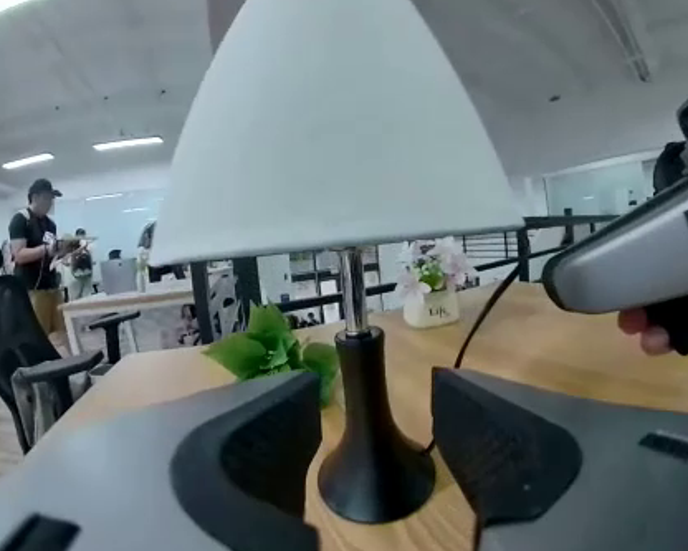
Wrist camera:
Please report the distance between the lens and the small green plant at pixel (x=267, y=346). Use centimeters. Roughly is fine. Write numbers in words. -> thirty-four centimetres
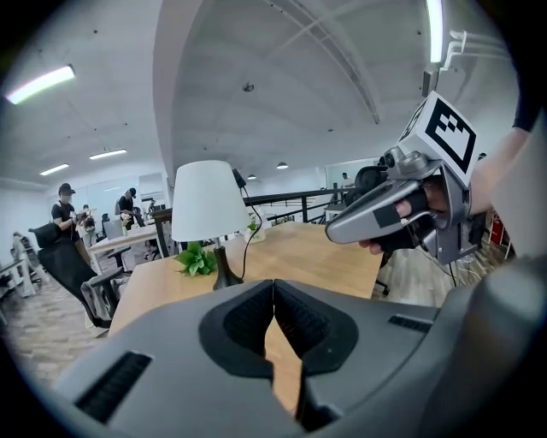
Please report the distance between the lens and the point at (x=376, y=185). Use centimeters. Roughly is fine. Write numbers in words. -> eighty centimetres
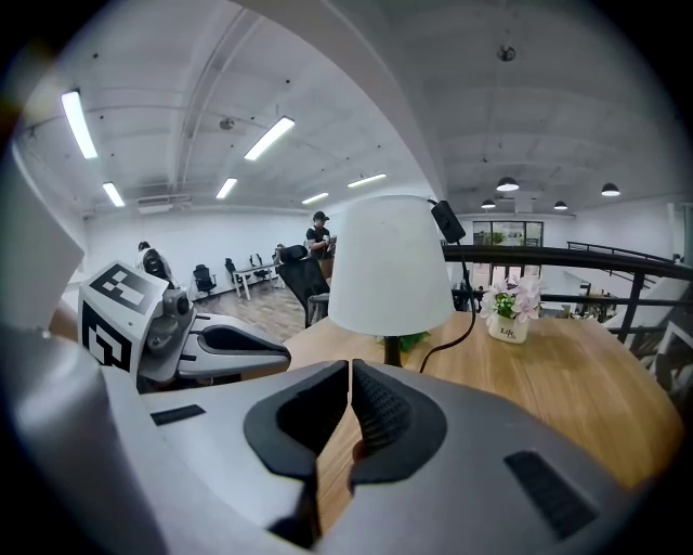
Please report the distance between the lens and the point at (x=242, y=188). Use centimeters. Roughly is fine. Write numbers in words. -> four hundred eighty-four centimetres
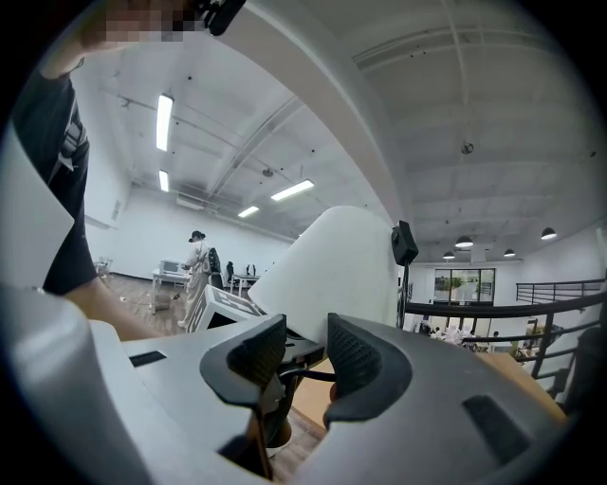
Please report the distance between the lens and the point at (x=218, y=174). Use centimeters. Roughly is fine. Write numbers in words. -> three hundred forty-eight centimetres
